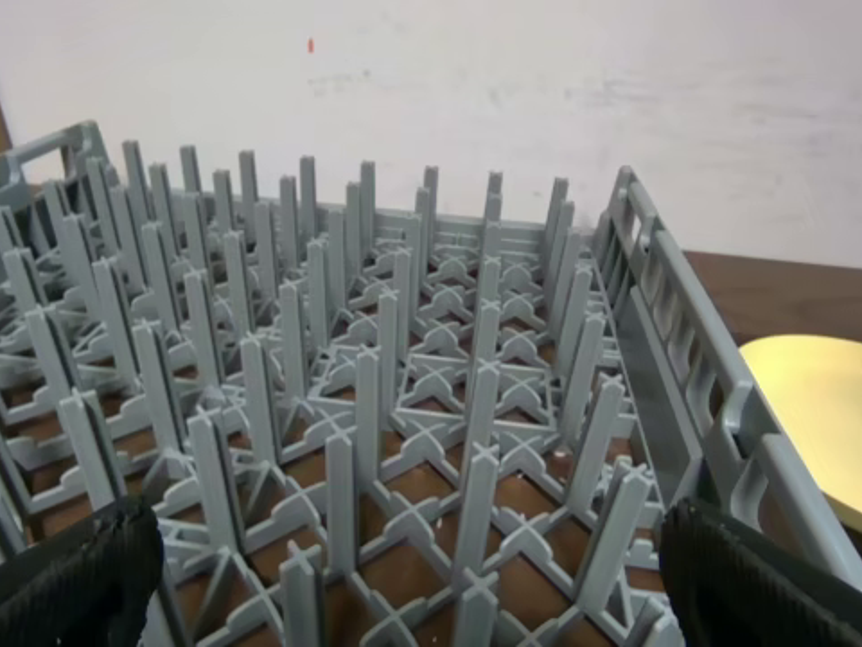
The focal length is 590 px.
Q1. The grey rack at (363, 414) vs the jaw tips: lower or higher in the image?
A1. higher

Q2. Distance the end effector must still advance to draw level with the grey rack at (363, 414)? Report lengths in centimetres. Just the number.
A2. 15.6

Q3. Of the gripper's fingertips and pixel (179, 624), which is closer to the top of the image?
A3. the gripper's fingertips

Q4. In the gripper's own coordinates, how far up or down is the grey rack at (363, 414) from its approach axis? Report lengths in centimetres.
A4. down 8.5

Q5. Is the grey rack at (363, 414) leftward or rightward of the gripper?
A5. left

